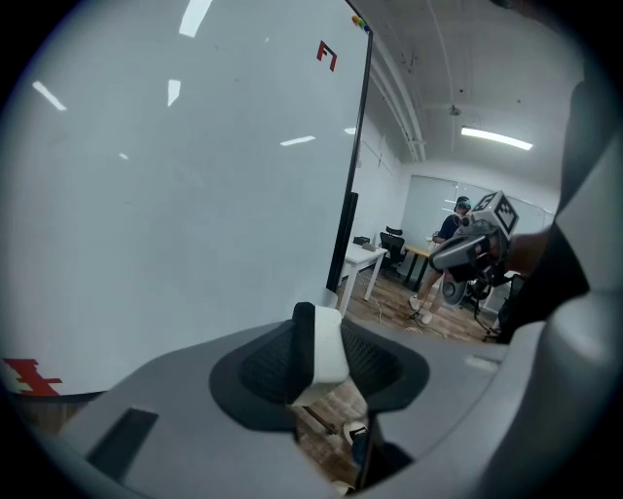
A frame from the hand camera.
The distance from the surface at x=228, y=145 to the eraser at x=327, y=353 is 21.8cm.
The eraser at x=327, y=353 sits 9.5cm from the camera.
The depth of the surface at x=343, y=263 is 37.7cm.
